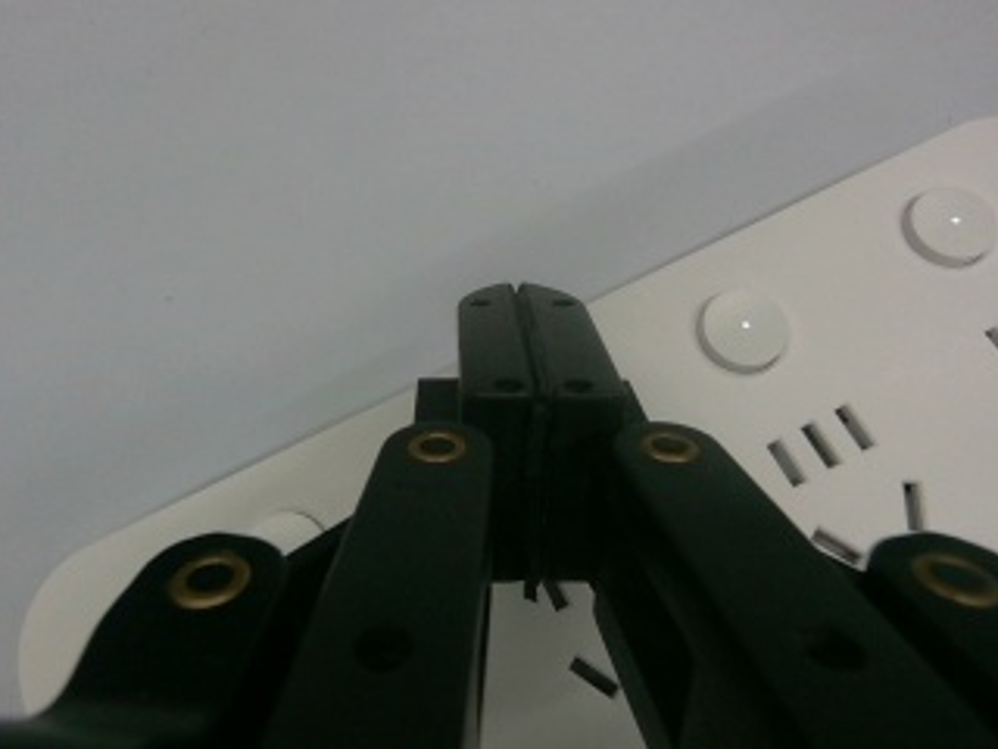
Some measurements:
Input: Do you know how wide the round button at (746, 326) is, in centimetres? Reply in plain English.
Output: In reality, the round button at (746, 326) is 1.5 cm wide.
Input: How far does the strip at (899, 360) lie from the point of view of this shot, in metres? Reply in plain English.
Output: Seen from the camera, the strip at (899, 360) lies at a depth of 0.112 m.
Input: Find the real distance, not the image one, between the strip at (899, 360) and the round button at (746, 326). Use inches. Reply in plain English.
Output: The round button at (746, 326) lies at a distance from the strip at (899, 360) of about 1.0 in.
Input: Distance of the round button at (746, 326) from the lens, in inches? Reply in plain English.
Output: The round button at (746, 326) appears at a camera distance of 4.5 in.
